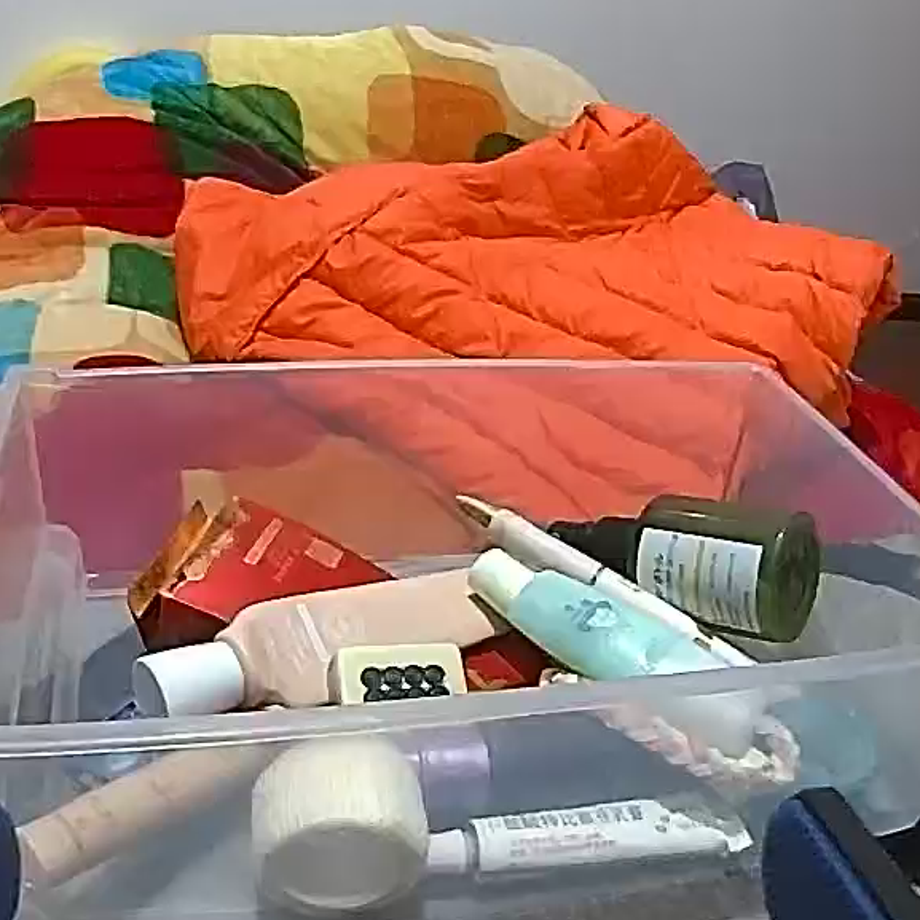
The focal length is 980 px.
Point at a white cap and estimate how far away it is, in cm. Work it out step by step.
Location: (193, 678)
Edge pixels: (135, 693), (246, 670)
Size in the image = sqrt((246 - 135)**2 + (693 - 670)**2) = 113 px
Actual size ~ 2.9 cm
Distance from the camera = focal length * actual size / size in the image = 980 * 2.9 / 113 = 25.2 cm
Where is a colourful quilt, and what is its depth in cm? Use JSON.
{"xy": [24, 246], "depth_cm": 70.4}
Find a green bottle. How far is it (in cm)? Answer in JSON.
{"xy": [742, 570], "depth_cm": 27.3}
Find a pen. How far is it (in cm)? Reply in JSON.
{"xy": [512, 533], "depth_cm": 31.0}
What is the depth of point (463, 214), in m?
0.63
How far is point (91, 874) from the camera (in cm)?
17.8
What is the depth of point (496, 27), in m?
1.63
